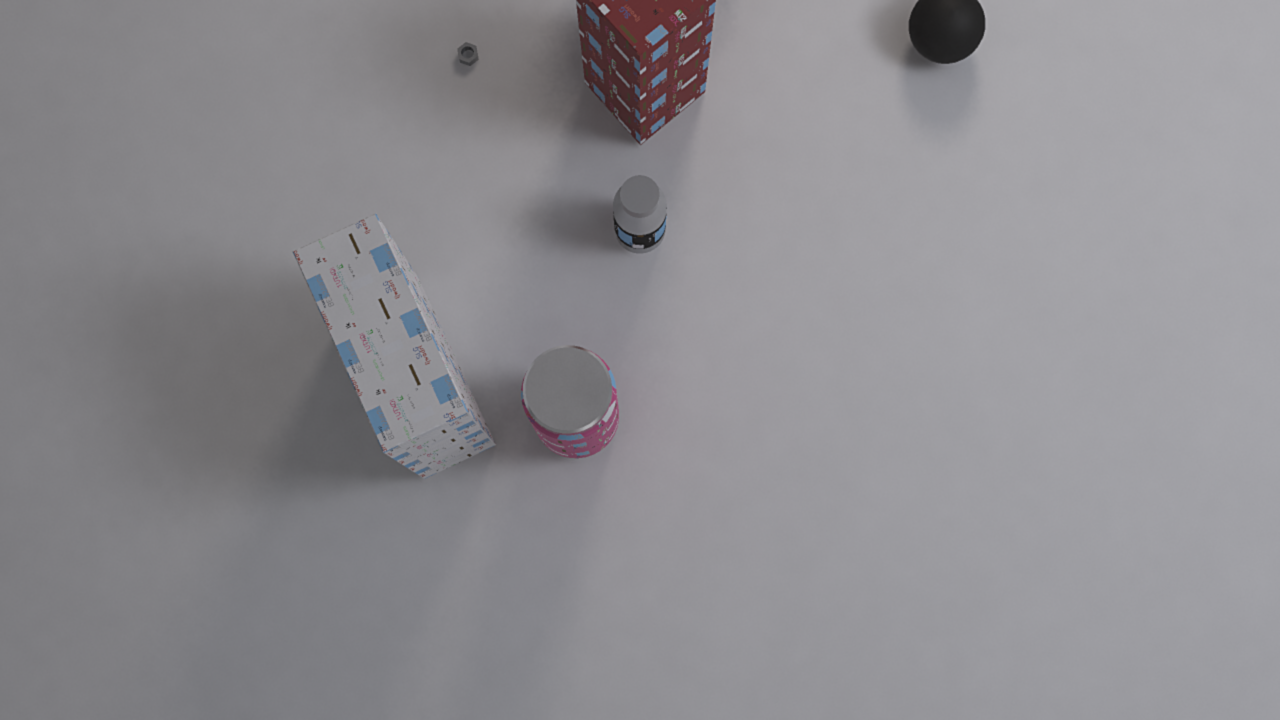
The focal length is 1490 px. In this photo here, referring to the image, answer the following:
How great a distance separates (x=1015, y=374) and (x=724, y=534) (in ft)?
0.886

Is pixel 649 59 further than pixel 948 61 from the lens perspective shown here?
No

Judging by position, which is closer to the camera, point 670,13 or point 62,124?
point 670,13

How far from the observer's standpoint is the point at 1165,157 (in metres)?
1.237

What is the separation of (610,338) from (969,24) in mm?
384

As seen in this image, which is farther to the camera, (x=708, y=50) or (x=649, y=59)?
(x=708, y=50)

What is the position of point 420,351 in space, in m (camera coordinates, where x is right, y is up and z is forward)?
(-0.149, 0.006, 1.013)

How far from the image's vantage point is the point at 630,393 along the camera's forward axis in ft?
3.952

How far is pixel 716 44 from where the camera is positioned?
1.255 metres

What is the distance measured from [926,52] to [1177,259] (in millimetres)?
268

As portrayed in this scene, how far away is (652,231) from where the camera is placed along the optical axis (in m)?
1.164

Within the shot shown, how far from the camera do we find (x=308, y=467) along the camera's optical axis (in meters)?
1.195

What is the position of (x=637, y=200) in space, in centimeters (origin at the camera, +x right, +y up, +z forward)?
(-0.2, 12.1, 112.7)

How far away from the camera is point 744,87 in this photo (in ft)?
4.097

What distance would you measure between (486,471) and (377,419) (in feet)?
0.665

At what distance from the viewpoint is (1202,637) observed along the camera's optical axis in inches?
46.07

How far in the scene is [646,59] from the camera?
1.060m
